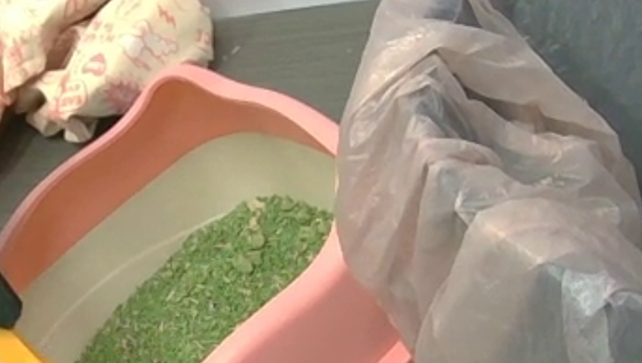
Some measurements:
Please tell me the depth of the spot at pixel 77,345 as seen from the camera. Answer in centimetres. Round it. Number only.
59
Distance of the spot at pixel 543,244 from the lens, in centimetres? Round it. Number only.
19
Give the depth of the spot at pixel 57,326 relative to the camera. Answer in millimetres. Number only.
578
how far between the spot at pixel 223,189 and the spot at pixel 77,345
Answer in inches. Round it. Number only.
6
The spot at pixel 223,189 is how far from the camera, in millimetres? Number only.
614
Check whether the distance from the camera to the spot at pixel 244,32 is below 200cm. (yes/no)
yes
